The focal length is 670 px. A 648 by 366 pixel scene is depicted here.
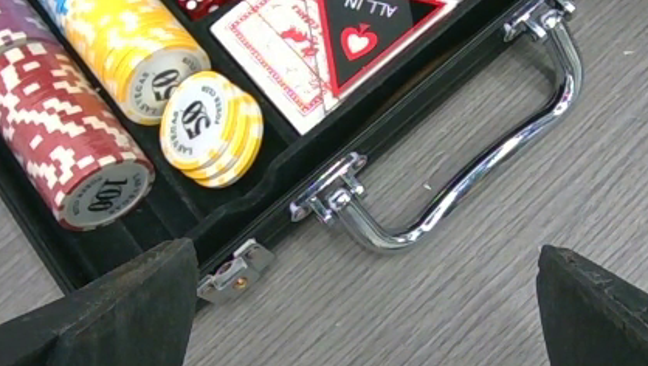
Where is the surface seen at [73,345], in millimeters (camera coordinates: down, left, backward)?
(22, 34, -93)

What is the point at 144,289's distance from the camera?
121 millimetres

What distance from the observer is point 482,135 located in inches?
10.50

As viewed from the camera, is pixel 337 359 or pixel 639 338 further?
pixel 337 359

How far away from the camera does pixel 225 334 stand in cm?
26.5

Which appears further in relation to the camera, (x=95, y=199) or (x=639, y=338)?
(x=95, y=199)

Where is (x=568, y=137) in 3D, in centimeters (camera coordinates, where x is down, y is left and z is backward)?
(-1.8, -9.7, -25.9)

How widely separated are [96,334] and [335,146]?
153mm

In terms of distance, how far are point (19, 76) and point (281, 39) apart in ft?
0.33

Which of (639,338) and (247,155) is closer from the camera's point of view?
(639,338)

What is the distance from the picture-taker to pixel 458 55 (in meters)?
0.24

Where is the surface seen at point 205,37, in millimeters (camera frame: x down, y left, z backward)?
(-60, 48, -280)

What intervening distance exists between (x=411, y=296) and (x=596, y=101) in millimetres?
108

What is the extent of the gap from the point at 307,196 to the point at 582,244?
10.5cm

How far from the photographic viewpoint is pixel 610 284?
11.1 centimetres

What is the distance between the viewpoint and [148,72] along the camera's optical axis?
26.0 cm

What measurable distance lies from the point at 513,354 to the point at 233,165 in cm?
12.5

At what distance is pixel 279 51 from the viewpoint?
0.875 feet

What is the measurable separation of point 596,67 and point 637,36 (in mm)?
22

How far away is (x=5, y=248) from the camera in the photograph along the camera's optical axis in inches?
11.68

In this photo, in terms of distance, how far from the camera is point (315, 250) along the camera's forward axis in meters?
0.27
